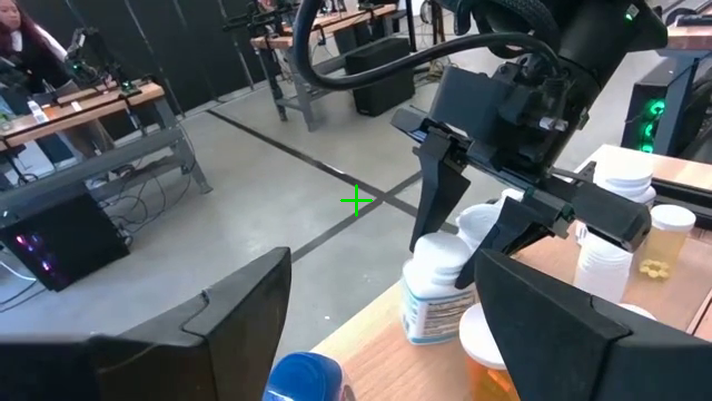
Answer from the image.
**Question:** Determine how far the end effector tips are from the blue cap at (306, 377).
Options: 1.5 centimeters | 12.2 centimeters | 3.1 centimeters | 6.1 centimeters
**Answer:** 12.2 centimeters

